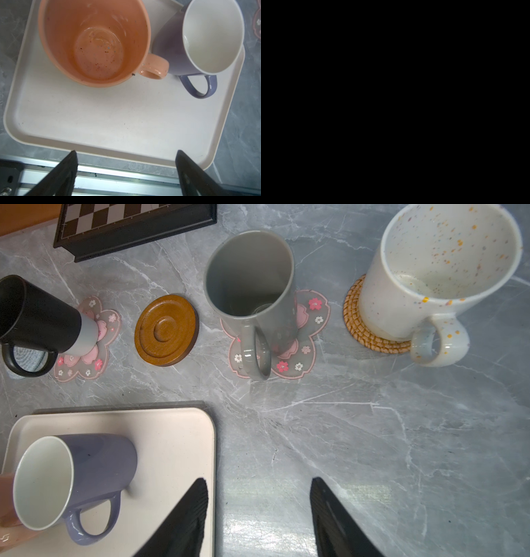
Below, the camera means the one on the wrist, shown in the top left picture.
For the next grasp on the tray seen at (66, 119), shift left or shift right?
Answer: left
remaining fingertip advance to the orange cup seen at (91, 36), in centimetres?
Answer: around 12.6 centimetres
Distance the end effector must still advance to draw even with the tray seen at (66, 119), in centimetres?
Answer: around 8.5 centimetres
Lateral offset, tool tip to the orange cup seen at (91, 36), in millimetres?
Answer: 50 millimetres to the left
